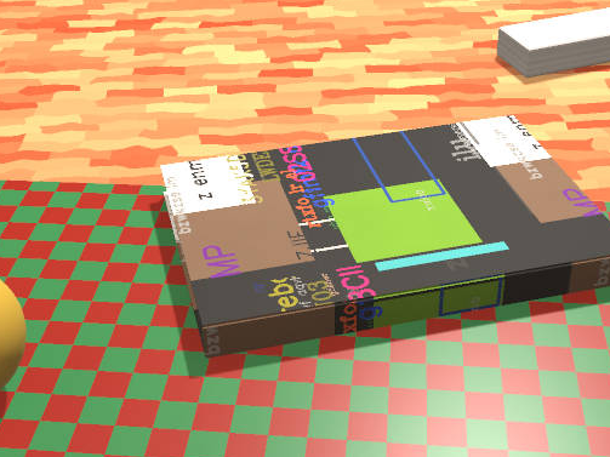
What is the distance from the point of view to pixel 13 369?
1.259 feet

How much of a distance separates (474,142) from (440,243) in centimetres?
9.4

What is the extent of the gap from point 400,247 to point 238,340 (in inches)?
3.40

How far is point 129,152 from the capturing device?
0.56 m

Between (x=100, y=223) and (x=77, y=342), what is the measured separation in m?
0.09

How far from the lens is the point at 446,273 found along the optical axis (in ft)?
1.42

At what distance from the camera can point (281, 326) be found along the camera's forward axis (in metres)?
0.42

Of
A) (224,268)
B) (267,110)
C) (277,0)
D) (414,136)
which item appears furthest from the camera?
(277,0)

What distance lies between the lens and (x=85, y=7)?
0.73 m

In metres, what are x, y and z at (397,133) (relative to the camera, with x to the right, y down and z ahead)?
(0.049, -0.050, 0.534)

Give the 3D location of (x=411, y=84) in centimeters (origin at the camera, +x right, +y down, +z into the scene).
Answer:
(6.6, -8.9, 62.1)

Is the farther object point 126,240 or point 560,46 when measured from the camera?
point 560,46

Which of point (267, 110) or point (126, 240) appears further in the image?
point (267, 110)

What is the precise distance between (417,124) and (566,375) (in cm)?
21.4

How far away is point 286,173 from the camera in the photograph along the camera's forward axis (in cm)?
50.3

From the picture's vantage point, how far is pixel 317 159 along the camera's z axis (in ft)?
1.69

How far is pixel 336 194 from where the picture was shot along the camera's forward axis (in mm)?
486
